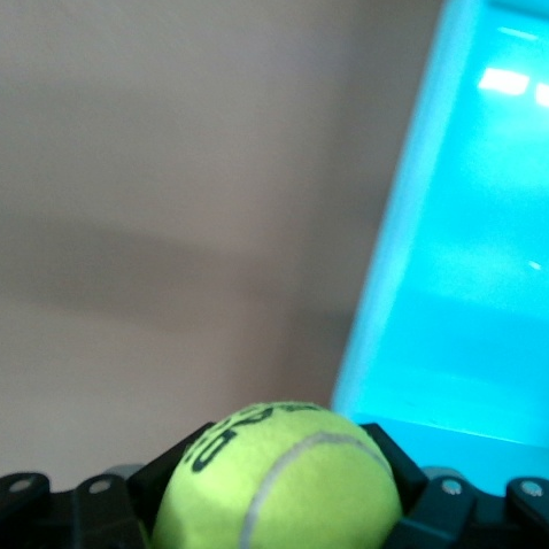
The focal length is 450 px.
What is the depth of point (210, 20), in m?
0.251
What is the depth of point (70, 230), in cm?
29.0
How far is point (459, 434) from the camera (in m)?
0.370
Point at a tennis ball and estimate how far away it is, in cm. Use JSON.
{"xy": [285, 474], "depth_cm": 10.0}
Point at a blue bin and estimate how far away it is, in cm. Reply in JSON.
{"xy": [520, 342], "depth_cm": 33.8}
